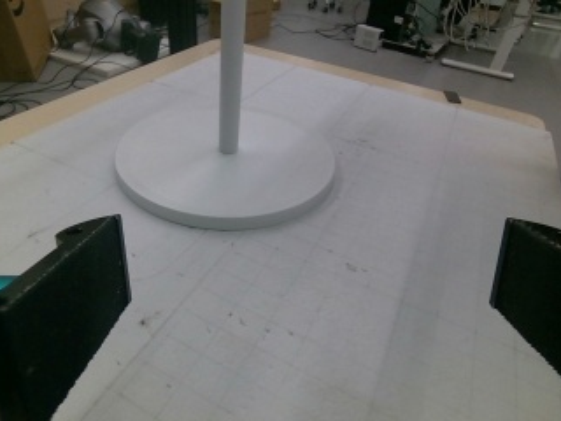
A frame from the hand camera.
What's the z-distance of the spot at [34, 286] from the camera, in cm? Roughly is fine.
around 6 centimetres
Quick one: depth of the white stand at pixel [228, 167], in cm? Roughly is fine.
around 35 centimetres
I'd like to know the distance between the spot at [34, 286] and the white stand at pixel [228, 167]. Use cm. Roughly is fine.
around 29 centimetres
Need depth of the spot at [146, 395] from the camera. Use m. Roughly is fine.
around 0.19 metres
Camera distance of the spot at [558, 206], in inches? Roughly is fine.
around 15 inches
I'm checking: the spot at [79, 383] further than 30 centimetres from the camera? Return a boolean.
false
